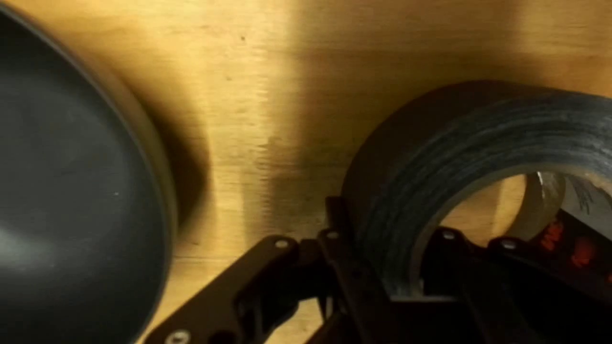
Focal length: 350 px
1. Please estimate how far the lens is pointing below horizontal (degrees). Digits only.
68
